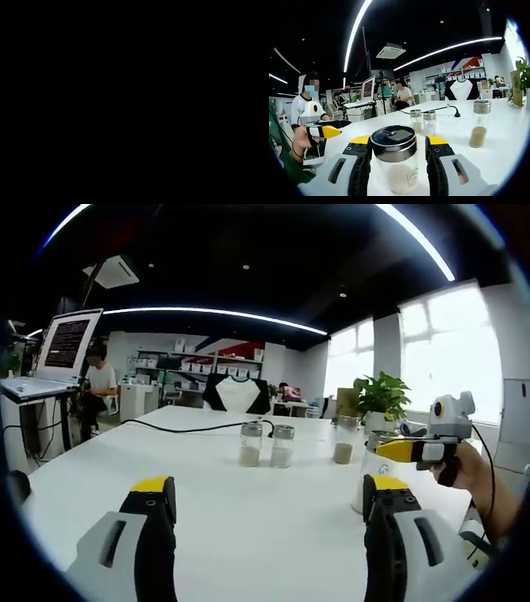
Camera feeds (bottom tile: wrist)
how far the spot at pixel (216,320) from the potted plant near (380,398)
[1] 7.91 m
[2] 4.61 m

2

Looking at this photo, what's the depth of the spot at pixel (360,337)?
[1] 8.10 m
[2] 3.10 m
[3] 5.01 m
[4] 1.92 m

2

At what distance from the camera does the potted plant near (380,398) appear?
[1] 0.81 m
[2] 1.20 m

1

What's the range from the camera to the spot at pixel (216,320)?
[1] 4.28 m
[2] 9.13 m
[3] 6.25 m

1

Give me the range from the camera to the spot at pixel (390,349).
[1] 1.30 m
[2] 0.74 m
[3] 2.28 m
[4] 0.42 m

3

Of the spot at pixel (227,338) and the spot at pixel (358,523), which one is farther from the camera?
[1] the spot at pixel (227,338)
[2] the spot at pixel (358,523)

1

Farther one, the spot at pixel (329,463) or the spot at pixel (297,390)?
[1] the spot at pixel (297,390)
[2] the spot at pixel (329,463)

1

